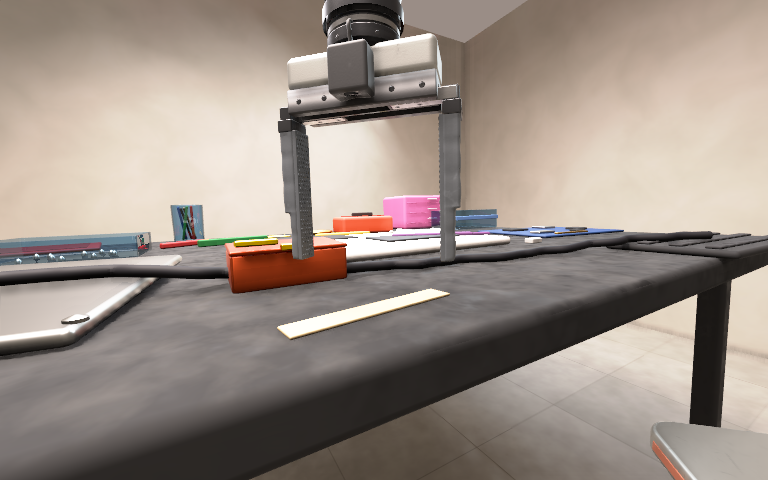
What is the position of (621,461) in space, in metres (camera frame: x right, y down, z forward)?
(0.774, 0.722, 1.012)

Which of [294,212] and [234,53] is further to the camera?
[234,53]

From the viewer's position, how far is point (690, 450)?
12.47 inches

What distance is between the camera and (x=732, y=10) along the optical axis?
1657mm

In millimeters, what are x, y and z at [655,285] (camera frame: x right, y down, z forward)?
(344, 58, 393)

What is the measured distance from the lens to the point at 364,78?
0.749 ft

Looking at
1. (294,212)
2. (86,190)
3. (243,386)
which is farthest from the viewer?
(86,190)

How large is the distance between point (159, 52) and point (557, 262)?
2665 millimetres

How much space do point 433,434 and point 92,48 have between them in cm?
281.9

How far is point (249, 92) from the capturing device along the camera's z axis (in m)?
2.327

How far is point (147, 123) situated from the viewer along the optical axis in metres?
2.041

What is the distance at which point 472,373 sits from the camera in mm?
239

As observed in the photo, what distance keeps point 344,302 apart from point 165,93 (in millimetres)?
2487

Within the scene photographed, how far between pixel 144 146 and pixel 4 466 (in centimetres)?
249.3

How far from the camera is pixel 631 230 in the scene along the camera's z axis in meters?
2.123

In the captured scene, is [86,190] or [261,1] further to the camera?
[261,1]

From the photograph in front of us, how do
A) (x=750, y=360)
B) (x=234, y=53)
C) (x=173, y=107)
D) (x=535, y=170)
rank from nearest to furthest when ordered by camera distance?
(x=750, y=360) → (x=173, y=107) → (x=234, y=53) → (x=535, y=170)

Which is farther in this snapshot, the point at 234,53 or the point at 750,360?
the point at 234,53

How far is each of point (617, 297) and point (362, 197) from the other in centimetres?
257.6

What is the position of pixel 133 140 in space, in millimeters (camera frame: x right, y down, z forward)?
(-1624, -645, 2012)

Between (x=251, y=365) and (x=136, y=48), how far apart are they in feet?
8.795

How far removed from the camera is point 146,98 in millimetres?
2031

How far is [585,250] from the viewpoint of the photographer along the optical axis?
652mm
